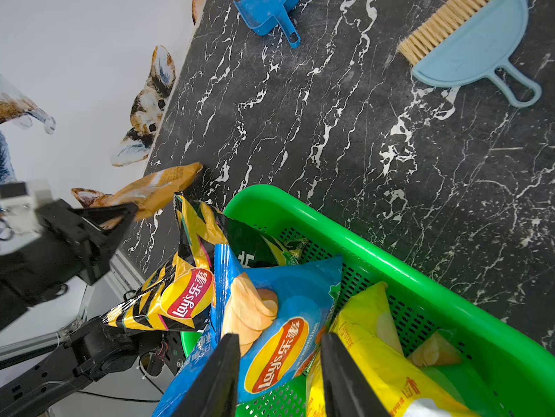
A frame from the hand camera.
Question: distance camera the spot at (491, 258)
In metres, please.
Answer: 0.261 m

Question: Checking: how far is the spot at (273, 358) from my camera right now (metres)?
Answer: 0.210 m

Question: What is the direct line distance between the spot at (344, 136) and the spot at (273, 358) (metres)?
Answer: 0.291 m

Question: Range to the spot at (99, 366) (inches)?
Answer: 14.7 in

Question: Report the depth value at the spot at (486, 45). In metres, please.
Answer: 0.277 m

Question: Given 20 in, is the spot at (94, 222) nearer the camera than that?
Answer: yes

